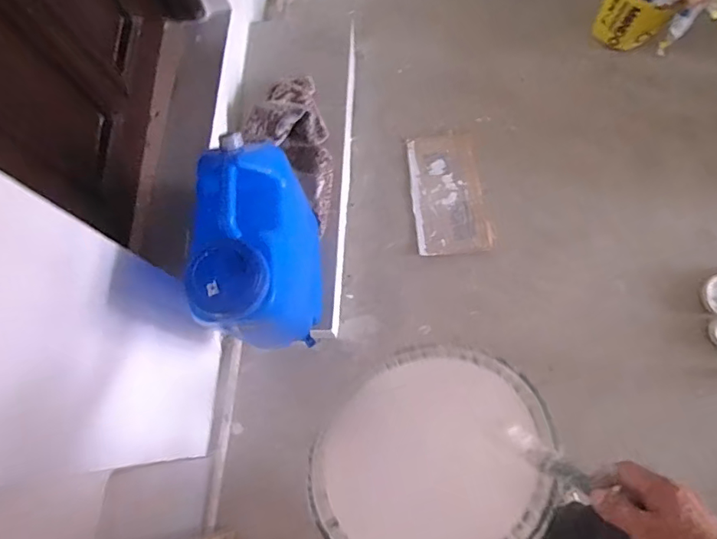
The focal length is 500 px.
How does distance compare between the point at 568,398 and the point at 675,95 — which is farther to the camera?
the point at 675,95

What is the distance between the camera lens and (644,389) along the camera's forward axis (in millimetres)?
1254

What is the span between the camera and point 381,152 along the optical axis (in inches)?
59.63

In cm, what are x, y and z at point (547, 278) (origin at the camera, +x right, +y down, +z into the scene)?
(51.2, 2.3, 133.6)

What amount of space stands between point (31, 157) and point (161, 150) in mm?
428

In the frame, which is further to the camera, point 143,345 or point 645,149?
point 645,149

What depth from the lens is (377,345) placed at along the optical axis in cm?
135.2

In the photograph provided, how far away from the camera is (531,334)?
1.334 meters

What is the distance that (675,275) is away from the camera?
1.321 meters

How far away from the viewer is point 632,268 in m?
1.308

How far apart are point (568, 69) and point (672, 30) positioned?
1.087 ft

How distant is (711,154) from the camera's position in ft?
4.659

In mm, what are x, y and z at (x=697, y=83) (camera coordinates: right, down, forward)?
(1108, -608, 1550)

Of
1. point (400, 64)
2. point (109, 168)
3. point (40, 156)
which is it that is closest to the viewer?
point (40, 156)

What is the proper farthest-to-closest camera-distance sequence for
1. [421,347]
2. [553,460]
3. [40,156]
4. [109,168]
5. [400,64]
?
[400,64] → [109,168] → [40,156] → [421,347] → [553,460]

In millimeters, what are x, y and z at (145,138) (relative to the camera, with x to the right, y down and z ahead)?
(-548, -340, 1305)

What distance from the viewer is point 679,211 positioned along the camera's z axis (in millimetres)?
1342

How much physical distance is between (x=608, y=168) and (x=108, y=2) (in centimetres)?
133.9

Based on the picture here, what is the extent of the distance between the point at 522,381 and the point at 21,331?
66.3 centimetres

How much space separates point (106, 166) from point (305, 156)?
0.502 metres

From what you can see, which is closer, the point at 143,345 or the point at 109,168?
the point at 143,345

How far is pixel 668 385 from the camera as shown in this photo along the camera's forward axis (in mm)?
1251

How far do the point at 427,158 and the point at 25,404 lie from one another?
3.747ft
